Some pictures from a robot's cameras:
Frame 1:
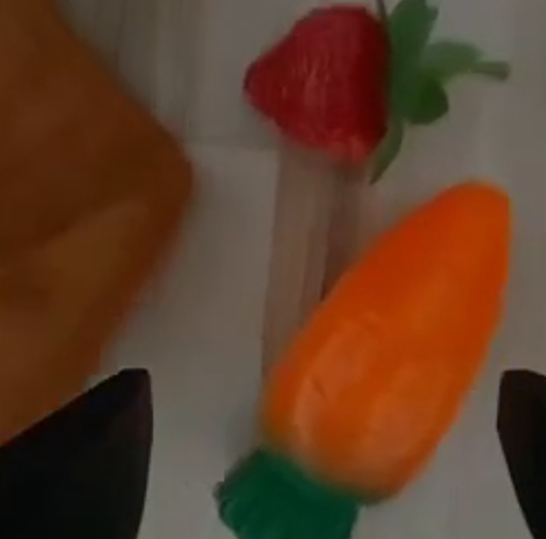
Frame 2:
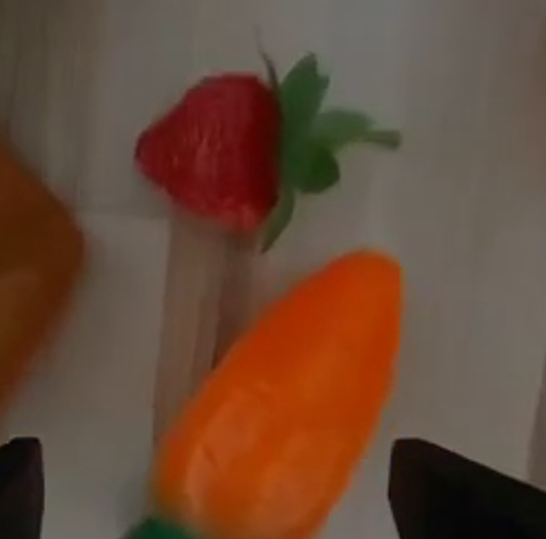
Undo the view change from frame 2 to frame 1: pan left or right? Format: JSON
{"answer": "right"}
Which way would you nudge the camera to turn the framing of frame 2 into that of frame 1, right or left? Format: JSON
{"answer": "left"}
